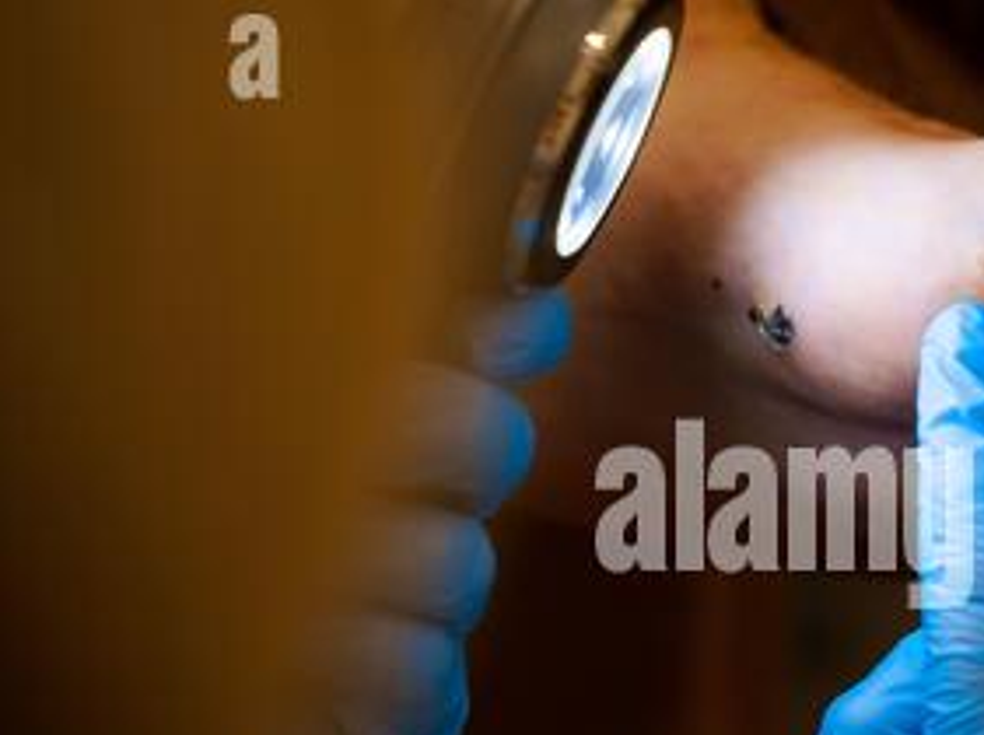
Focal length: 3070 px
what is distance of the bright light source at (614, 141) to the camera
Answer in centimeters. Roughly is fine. Roughly 60 centimeters
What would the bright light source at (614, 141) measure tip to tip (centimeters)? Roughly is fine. Roughly 5 centimeters
